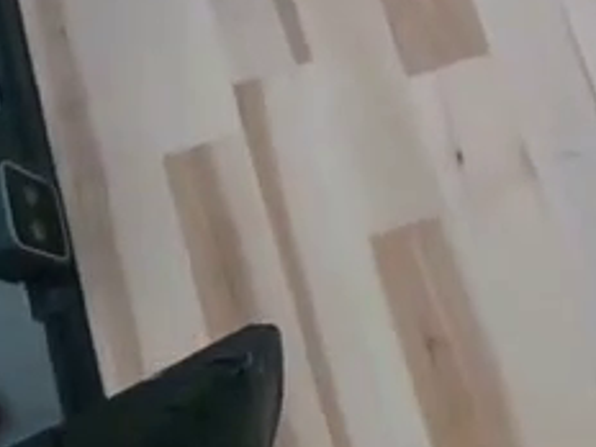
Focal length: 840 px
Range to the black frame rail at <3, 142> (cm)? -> 44.1 centimetres
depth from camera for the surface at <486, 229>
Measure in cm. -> 39.7 centimetres
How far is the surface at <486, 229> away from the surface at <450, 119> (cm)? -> 6.1 centimetres
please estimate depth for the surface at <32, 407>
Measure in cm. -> 131.6 centimetres
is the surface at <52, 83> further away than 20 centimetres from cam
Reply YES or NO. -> YES
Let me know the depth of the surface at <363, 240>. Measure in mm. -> 410 millimetres
